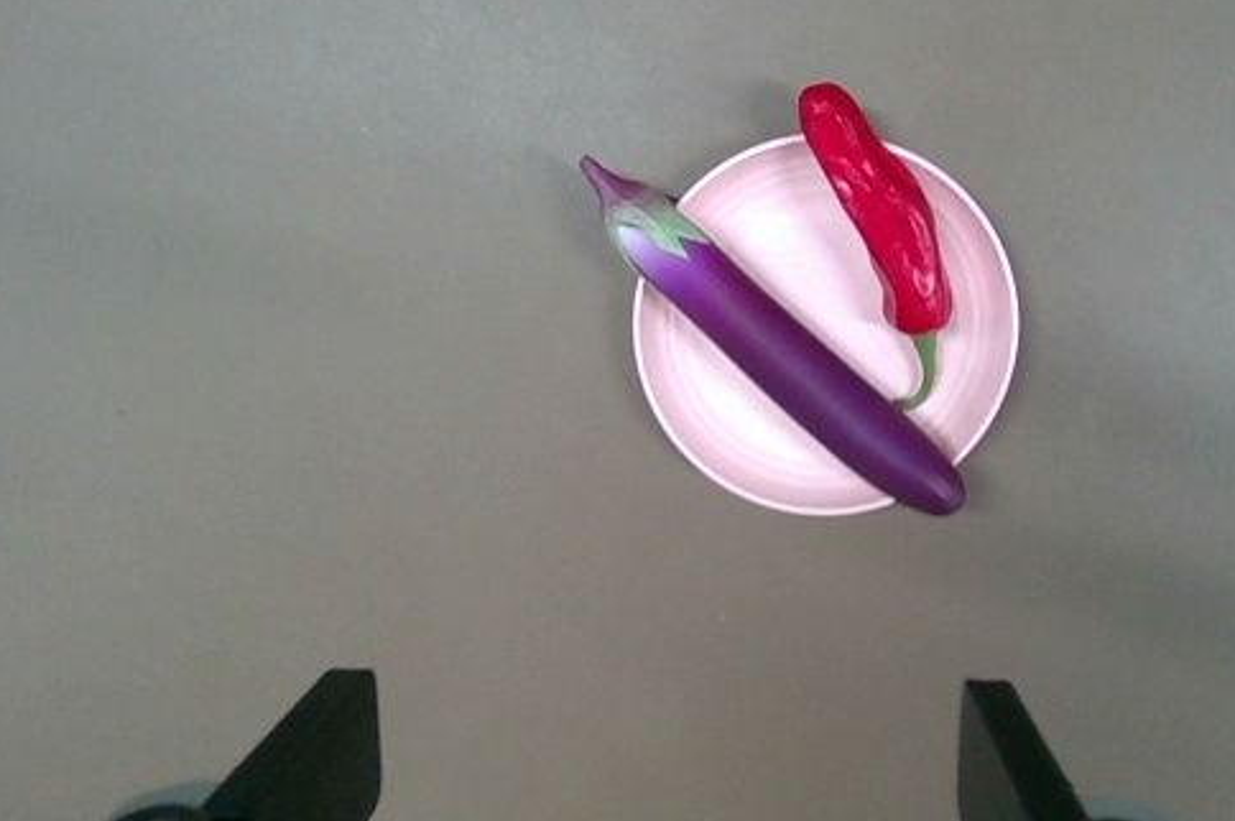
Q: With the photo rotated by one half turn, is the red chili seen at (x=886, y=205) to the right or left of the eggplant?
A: Left.
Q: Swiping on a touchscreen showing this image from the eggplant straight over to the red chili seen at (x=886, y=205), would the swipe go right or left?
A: Right.
